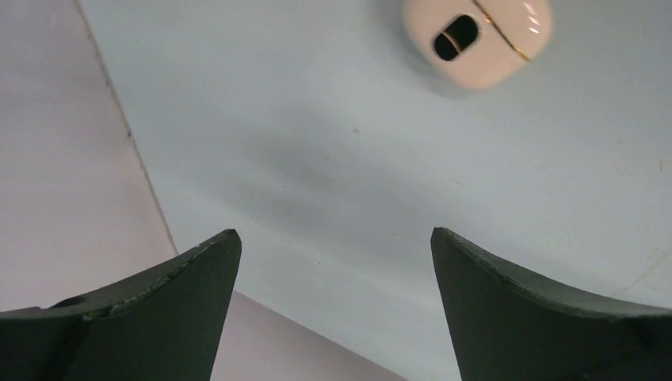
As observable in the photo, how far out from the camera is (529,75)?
0.149 m

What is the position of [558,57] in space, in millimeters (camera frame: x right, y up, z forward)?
(91, 55, 141)

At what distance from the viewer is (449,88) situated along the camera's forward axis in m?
0.168

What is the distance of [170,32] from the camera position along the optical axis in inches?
8.79

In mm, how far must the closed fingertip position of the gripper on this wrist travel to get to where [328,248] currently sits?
153

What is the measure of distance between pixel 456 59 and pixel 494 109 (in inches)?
1.65

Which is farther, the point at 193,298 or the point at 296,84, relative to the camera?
the point at 296,84

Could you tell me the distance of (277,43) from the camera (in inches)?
7.65

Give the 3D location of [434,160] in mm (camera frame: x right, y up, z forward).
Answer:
(56, 17, 198)

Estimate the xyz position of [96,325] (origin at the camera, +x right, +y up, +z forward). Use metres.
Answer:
(-0.044, -0.024, 0.061)

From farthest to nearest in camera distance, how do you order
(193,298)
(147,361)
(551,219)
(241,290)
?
1. (241,290)
2. (551,219)
3. (193,298)
4. (147,361)

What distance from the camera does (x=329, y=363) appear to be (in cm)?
46.2

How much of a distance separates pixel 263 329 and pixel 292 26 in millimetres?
425

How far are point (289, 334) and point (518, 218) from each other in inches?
15.18

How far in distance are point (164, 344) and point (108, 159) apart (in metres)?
0.329

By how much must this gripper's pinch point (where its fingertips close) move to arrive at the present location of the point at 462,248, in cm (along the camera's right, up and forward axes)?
(4.3, 0.0, -3.6)

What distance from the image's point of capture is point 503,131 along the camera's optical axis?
6.67 inches

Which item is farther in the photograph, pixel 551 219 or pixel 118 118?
pixel 118 118

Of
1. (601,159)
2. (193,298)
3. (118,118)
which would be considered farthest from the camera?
(118,118)

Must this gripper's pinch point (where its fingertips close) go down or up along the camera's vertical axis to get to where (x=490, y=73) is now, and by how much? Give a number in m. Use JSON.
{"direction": "up", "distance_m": 0.067}

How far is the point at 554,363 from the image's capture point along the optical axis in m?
0.063

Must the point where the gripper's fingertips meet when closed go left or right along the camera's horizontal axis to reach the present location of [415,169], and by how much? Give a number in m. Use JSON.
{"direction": "right", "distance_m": 0.048}

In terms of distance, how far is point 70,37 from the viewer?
270mm

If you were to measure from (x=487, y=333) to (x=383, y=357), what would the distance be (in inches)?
13.08

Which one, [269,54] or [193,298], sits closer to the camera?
[193,298]

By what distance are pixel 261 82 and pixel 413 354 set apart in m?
0.299

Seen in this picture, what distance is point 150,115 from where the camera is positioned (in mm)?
292
